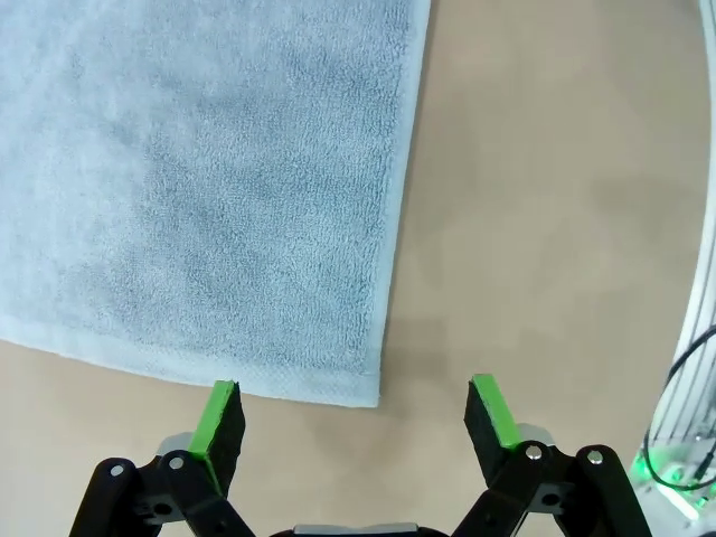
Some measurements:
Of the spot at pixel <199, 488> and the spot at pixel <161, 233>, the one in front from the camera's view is the spot at pixel <199, 488>.
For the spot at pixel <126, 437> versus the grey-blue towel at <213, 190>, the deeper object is the spot at pixel <126, 437>.
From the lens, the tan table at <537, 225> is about 6.7in away.
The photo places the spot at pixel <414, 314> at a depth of 7.1in.
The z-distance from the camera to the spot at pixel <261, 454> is 7.7in.
